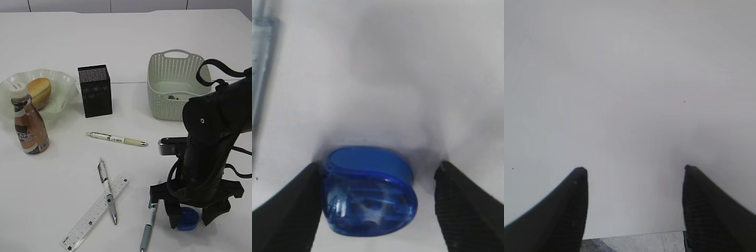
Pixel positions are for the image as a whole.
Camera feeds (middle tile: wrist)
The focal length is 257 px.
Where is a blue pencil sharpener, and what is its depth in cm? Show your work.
Position in the image: (368, 191)
Edge pixels: (322, 191), (414, 191)
Span in the image = 414 − 322 = 92 px
Real span ≈ 3.6 cm
Distance from the camera = focal length × real span ÷ span in the image = 257 × 3.6 ÷ 92 = 10.1 cm
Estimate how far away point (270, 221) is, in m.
0.073
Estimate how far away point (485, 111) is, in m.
0.104
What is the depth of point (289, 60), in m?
0.097
